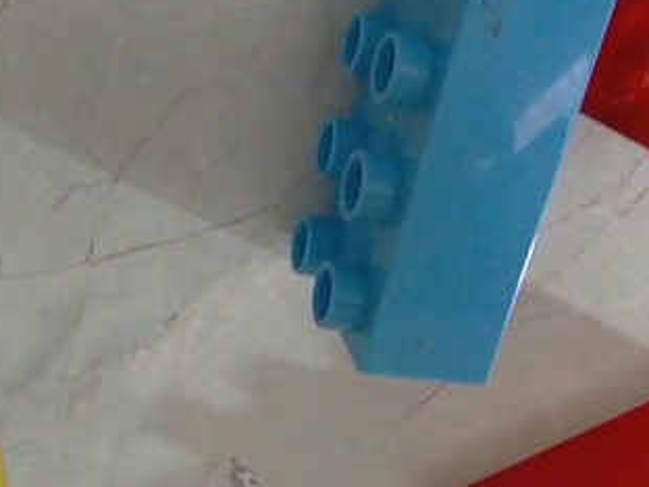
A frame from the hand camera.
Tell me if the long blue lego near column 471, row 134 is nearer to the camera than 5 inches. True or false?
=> true
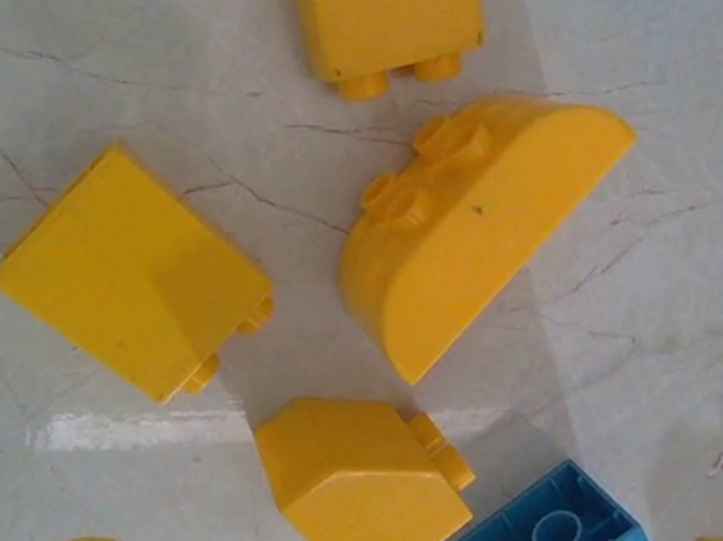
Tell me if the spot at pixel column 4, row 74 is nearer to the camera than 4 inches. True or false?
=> false
